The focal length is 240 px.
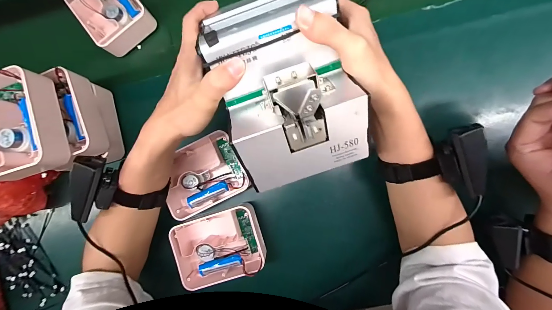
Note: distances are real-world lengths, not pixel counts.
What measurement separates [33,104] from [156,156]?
17.6 centimetres

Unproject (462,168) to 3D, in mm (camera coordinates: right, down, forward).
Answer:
(188, 14, 239)

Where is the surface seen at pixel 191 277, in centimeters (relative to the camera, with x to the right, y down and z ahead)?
(-13.0, 18.8, 36.3)

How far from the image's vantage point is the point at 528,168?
0.257 meters

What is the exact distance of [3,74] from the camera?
0.967 ft

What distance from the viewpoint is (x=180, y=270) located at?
354mm

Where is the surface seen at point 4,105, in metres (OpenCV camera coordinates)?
(-0.351, -0.064, 0.306)

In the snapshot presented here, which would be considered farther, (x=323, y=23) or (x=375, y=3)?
(x=375, y=3)

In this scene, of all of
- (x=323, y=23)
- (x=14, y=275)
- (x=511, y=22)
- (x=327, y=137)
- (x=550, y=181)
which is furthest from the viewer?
(x=14, y=275)

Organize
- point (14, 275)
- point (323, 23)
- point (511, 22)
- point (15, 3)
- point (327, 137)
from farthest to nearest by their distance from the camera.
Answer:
1. point (15, 3)
2. point (14, 275)
3. point (511, 22)
4. point (327, 137)
5. point (323, 23)

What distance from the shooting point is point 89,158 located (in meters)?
0.261

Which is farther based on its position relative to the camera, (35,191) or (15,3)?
(15,3)

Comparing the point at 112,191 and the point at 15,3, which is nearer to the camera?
the point at 112,191

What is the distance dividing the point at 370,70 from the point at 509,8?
1.049ft

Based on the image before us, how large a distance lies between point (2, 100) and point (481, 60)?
664mm

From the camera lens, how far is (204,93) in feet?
0.715

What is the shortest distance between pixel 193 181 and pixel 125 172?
0.102 m

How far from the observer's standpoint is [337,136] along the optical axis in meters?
0.223

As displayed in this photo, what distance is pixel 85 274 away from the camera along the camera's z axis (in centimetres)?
29.6

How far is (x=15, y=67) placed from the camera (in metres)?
0.288

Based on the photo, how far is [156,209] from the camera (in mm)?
338

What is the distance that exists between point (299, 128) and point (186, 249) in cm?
28.0

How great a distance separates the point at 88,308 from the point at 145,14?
16.82 inches
